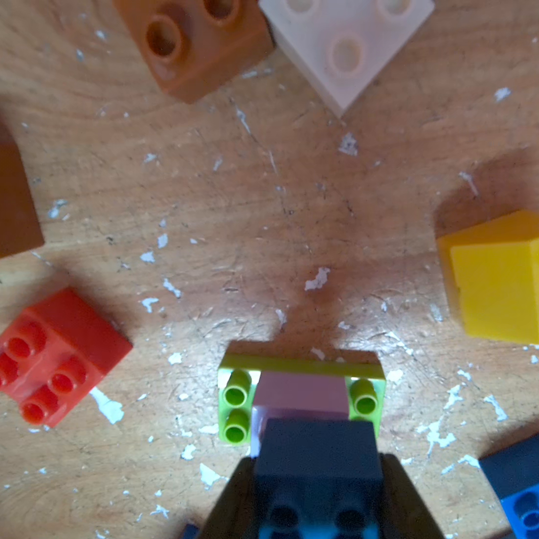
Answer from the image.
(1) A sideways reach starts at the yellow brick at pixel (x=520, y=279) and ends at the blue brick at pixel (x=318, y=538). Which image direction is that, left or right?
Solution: left
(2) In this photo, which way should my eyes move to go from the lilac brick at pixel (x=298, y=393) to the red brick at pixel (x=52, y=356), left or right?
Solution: left
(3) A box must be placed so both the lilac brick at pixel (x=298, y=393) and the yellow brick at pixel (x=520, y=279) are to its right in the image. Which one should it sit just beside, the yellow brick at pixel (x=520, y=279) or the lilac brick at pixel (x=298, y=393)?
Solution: the lilac brick
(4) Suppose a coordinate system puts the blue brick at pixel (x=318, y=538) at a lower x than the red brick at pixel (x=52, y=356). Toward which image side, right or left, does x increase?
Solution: left
